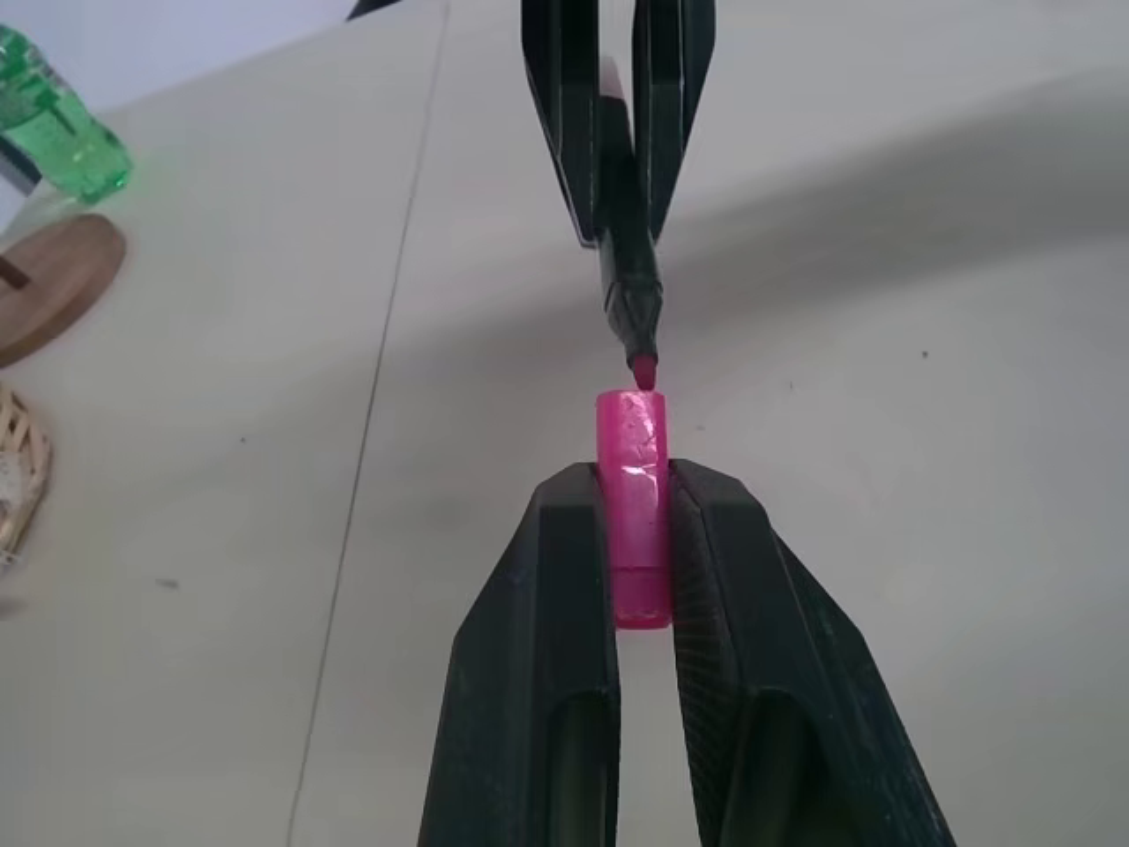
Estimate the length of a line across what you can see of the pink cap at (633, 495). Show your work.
True size ≈ 3.3 cm
Endpoints: (630, 390), (639, 628)
Size in the image = √((639 − 630)² + (628 − 390)²) = 238 px
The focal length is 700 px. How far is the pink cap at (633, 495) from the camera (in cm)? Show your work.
Distance = focal length × true size / size in the image = 700 × 3.3 / 238 = 9.7 cm
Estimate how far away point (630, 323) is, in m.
0.11
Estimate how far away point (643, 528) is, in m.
0.09
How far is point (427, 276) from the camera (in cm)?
38.0
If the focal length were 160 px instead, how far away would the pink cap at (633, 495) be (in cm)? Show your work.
Distance = focal length × true size / size in the image = 160 × 3.3 / 238 = 2.2 cm
